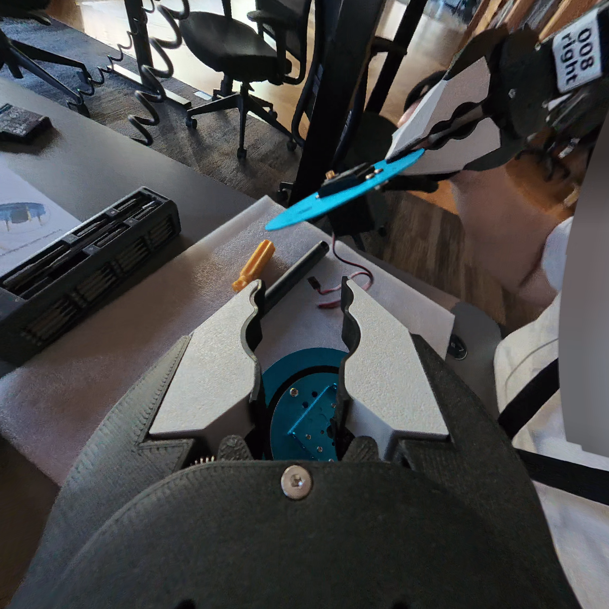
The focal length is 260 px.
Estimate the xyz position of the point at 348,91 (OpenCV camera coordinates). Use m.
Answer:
(0.089, -0.434, 0.520)

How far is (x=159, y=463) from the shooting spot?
0.187 feet

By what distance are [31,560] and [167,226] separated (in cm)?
24.1

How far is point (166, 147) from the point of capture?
1443 mm

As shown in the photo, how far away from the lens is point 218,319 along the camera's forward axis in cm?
10.2

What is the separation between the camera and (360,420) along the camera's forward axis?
0.069m

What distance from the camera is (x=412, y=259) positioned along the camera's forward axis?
1490 mm

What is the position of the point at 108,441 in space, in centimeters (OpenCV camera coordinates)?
(-4.7, 3.3, 6.1)

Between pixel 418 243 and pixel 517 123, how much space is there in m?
1.508

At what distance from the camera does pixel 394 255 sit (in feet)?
4.811

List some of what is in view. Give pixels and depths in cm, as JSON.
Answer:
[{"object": "black screwdriver", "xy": [296, 273], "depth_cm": 26.1}, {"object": "black bit case", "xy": [85, 263], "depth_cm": 18.8}, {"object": "dark table", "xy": [108, 154], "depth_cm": 30.8}, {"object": "loose red-and-black servo lead", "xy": [314, 284], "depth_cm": 27.7}]

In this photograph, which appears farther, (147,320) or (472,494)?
(147,320)

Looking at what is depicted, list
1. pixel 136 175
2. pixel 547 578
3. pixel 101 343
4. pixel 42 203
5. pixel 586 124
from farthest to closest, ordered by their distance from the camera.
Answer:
pixel 586 124 > pixel 136 175 > pixel 42 203 > pixel 101 343 > pixel 547 578

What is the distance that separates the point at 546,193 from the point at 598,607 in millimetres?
3686

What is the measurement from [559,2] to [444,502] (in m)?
6.828

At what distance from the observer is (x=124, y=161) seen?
309 mm

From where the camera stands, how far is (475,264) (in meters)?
1.625

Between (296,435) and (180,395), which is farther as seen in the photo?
(296,435)
